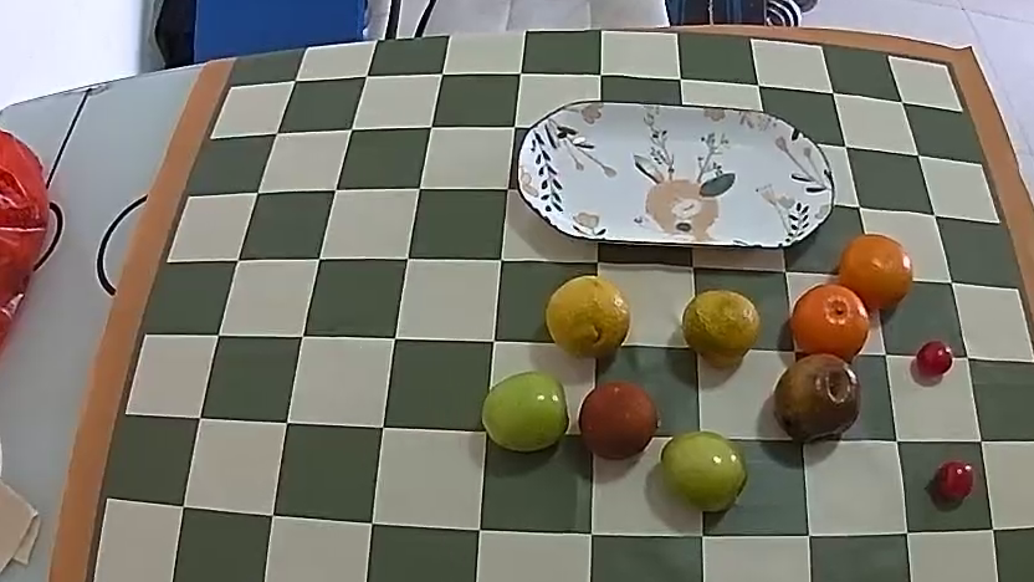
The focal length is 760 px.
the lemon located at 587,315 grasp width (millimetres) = 61
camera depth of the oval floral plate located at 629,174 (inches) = 25.9
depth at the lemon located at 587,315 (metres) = 0.547
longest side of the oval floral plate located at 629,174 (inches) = 11.0
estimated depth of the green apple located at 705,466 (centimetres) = 51.3
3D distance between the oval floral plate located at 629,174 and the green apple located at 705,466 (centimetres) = 28.3
